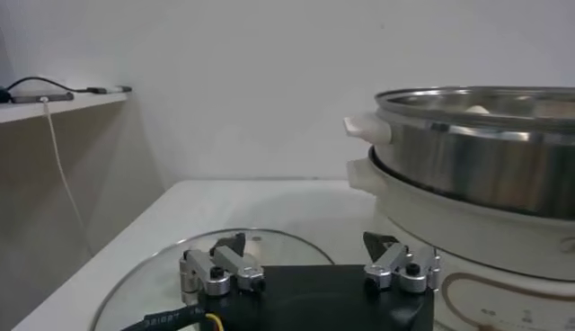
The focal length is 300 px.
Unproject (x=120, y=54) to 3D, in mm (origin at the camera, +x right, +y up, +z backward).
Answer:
(-368, 247, -635)

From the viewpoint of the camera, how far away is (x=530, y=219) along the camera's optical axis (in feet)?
0.728

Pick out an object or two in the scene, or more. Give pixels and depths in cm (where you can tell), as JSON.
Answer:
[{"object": "steamer", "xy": [476, 144], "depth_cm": 23.1}, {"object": "glass lid", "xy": [161, 273]}]

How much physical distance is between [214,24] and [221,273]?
1.896 ft

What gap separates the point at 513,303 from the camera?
0.250 m

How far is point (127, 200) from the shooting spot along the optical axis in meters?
0.753

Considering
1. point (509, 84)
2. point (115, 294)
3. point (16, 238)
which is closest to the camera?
point (115, 294)

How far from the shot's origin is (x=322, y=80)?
62.2 centimetres

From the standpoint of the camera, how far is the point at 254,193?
627mm

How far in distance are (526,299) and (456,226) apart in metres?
0.078

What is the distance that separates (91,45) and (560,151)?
796 mm

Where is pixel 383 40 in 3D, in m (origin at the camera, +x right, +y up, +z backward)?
(0.185, 0.254, -0.583)

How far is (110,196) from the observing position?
0.753 meters

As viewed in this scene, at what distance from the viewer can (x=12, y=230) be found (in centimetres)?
80.7

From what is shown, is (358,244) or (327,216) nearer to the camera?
(358,244)

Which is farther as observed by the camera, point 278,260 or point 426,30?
point 426,30

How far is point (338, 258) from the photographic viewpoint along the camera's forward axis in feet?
1.367

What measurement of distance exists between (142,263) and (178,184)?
0.974ft
